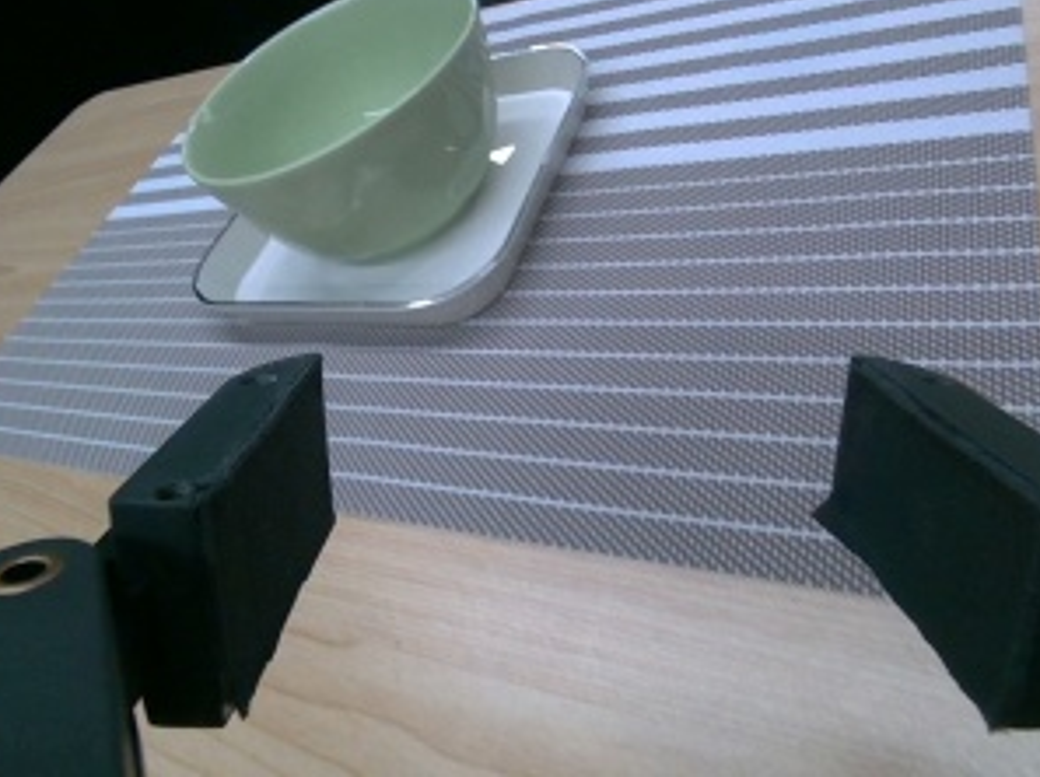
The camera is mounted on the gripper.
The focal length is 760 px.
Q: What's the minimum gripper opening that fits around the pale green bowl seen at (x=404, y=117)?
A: Approximately 10.2 centimetres.
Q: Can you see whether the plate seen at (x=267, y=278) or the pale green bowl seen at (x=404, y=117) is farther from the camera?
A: The plate is farther.
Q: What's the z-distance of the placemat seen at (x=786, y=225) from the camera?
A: 23.9 centimetres from the camera.
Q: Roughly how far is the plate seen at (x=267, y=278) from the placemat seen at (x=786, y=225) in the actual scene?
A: 21.2 centimetres or so.
